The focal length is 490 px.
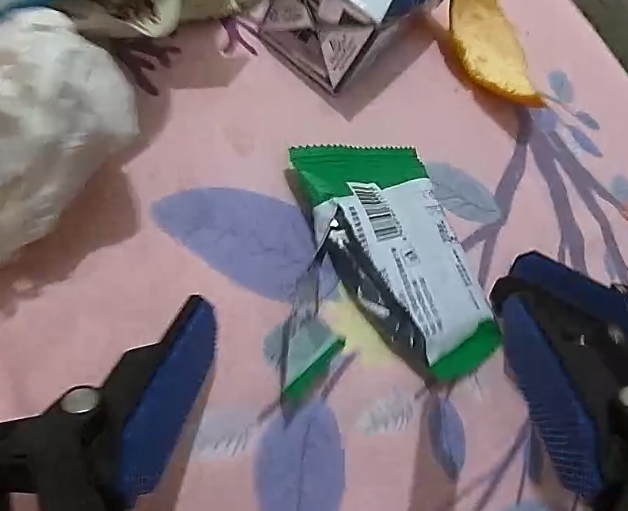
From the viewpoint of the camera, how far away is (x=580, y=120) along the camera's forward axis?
0.995 ft

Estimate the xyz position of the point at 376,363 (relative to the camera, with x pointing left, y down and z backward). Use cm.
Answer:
(-2.1, 3.8, -16.4)

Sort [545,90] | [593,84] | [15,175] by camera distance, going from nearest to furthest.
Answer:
[15,175], [545,90], [593,84]

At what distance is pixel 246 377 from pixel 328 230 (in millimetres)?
58

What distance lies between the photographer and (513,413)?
0.591ft

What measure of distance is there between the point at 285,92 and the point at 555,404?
6.23 inches

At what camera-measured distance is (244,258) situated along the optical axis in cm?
15.8

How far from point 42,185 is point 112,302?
4.3cm

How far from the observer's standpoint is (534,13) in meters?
0.352

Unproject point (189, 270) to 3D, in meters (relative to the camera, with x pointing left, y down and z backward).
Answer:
(0.039, 0.005, -0.149)

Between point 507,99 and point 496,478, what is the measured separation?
21.3 centimetres

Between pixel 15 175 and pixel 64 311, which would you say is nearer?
pixel 15 175

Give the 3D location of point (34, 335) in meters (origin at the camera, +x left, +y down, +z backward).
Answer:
(0.079, 0.025, -0.121)

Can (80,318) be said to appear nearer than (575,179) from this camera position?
Yes

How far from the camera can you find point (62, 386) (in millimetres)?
120

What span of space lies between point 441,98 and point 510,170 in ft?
0.175

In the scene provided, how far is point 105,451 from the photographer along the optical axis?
0.072m

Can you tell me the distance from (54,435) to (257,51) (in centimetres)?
17.3

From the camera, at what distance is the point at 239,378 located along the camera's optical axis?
0.143 meters

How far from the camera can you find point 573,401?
7.4 cm

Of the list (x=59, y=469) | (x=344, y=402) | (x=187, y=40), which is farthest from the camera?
(x=187, y=40)

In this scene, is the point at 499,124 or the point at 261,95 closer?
the point at 261,95

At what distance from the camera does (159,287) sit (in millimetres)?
143
